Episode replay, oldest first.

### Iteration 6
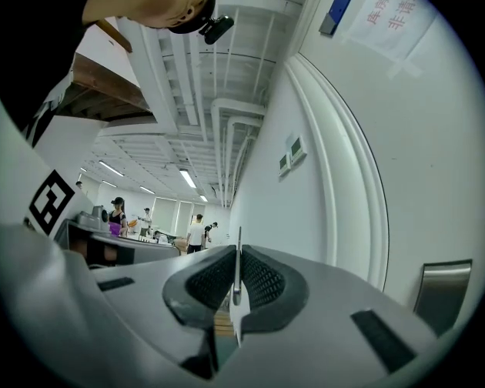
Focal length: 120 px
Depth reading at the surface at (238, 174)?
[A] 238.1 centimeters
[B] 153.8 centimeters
[A]
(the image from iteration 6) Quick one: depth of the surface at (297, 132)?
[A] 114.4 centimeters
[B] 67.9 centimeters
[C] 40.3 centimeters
[C]

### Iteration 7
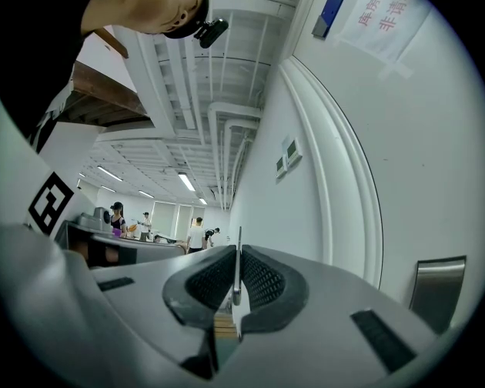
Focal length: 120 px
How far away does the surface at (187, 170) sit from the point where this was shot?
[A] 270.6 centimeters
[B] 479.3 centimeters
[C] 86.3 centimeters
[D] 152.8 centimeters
[A]
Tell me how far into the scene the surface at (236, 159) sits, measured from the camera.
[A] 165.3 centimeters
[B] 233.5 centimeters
[A]
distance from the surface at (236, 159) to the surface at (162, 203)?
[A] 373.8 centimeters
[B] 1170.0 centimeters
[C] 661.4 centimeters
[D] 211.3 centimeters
[A]
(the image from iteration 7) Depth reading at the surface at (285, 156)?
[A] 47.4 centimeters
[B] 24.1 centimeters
[A]
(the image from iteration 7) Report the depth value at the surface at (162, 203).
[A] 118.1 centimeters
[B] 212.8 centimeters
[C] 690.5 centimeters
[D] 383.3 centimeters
[D]
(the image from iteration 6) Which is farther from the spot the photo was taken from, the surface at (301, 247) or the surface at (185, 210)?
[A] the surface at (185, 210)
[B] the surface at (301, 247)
[A]
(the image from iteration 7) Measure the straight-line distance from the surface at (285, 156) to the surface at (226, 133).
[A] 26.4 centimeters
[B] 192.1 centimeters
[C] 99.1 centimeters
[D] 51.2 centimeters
[C]
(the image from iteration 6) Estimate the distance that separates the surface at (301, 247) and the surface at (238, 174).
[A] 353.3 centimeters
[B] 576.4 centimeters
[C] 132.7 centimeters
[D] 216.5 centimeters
[D]
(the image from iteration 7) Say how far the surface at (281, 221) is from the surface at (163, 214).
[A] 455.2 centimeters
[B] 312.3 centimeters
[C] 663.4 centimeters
[A]
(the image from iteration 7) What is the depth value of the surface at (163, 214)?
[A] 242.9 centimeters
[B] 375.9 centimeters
[B]
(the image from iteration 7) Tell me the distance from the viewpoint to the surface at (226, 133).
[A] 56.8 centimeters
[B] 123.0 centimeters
[B]
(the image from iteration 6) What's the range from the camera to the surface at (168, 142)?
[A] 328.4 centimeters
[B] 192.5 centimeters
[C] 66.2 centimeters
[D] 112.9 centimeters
[B]
